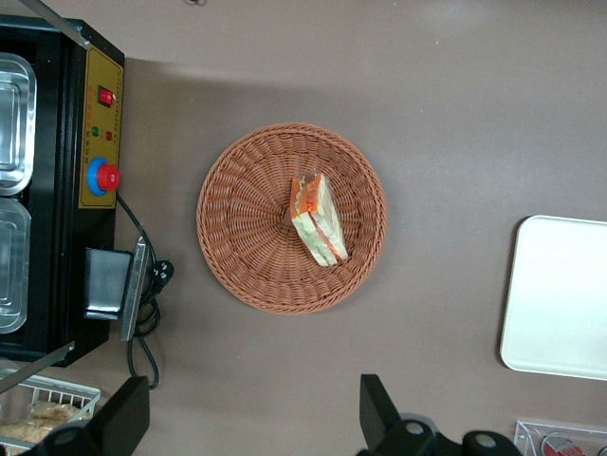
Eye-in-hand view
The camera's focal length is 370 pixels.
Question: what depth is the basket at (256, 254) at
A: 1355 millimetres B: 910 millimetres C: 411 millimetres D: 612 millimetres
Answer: D

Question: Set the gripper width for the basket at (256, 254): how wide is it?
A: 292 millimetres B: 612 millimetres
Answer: A

